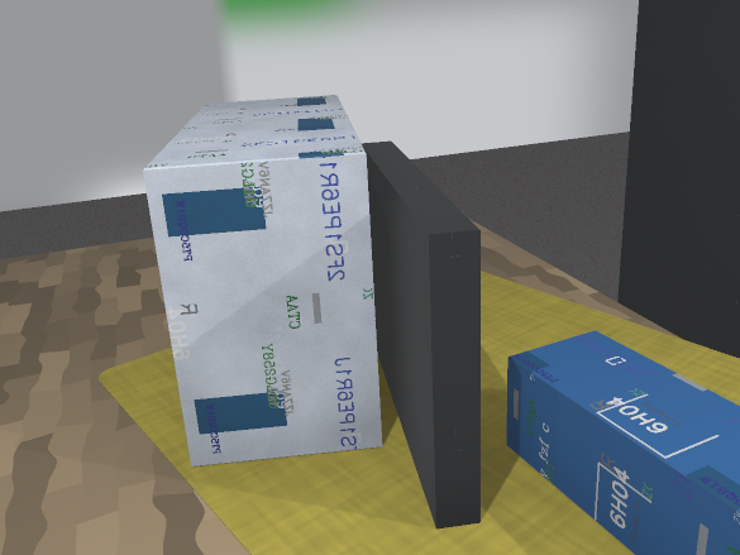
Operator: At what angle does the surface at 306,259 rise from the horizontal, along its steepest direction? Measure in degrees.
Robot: approximately 90 degrees
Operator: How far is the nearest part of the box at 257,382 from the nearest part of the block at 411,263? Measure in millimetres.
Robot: approximately 8 millimeters
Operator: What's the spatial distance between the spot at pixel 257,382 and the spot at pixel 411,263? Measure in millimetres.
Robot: approximately 110 millimeters
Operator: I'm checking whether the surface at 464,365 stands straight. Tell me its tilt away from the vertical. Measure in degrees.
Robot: approximately 0 degrees
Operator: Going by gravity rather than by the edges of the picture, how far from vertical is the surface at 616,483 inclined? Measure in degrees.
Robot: approximately 0 degrees
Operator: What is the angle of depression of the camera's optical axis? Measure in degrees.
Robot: approximately 21 degrees
